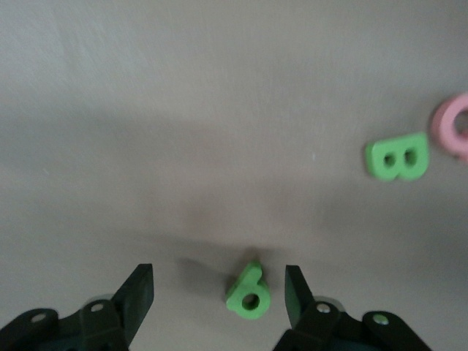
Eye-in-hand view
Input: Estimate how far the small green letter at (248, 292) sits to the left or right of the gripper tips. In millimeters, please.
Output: 18 millimeters right.
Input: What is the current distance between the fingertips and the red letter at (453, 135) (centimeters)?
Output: 15.5 centimeters.
